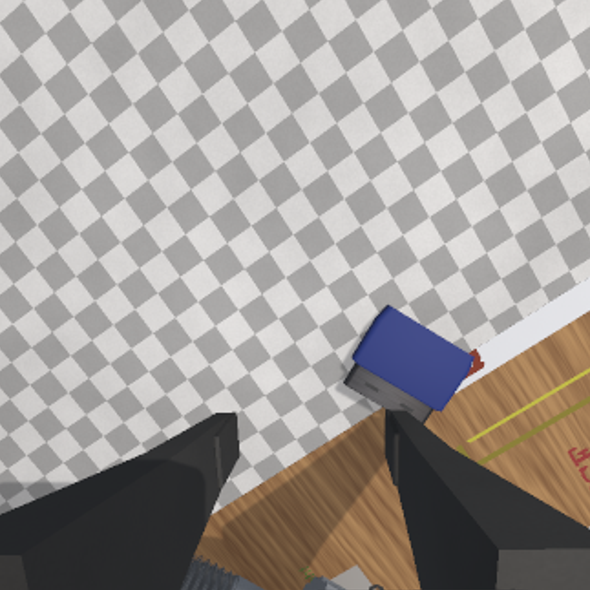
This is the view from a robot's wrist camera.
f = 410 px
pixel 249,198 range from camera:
153 mm
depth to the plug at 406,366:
140 mm
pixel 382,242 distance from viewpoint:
148 mm
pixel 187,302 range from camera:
157 mm
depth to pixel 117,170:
158 mm
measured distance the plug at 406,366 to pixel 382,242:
45 mm
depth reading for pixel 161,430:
160 mm
